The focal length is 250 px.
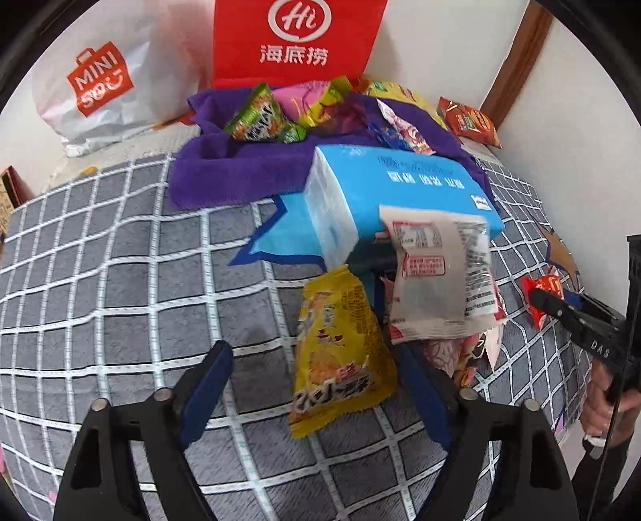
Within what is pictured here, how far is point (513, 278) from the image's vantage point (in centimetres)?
21.5

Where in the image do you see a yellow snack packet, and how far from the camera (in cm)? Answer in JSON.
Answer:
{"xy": [341, 353], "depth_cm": 10.4}

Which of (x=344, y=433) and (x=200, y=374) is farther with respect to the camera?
(x=344, y=433)

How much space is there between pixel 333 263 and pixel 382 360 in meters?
0.07

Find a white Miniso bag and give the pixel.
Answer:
(100, 80)

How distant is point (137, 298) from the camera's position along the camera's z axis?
136 millimetres

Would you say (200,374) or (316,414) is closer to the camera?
(200,374)

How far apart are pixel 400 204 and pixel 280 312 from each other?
0.10 m

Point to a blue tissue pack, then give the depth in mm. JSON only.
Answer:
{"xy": [397, 196], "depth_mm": 142}

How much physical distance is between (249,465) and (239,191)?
0.19m

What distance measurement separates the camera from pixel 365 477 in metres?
0.11

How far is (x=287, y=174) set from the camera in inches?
7.24

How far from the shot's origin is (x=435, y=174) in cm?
16.6

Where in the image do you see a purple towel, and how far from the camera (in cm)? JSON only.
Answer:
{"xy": [224, 172], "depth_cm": 16.6}

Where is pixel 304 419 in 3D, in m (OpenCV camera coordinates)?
(-0.006, 0.071, 0.110)

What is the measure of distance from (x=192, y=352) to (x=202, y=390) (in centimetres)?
6.3

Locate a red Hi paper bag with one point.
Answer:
(297, 40)

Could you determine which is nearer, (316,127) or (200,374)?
(200,374)

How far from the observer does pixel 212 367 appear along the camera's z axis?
0.09m

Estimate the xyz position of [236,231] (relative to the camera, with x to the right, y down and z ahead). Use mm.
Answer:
(-60, -36, 177)

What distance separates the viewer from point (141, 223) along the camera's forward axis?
0.16 meters

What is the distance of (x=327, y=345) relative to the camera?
107 millimetres
